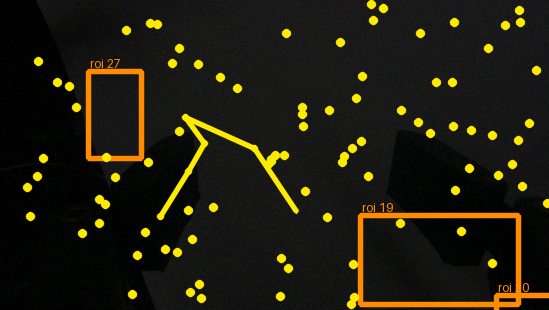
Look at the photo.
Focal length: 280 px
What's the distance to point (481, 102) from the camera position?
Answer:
14.6cm
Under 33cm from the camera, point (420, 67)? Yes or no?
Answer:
Yes
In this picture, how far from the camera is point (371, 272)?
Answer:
13.3cm
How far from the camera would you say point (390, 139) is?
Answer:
15.5cm
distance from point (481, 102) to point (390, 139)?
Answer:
4.9cm
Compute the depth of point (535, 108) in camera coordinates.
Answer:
13.6cm
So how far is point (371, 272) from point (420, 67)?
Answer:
11.9cm
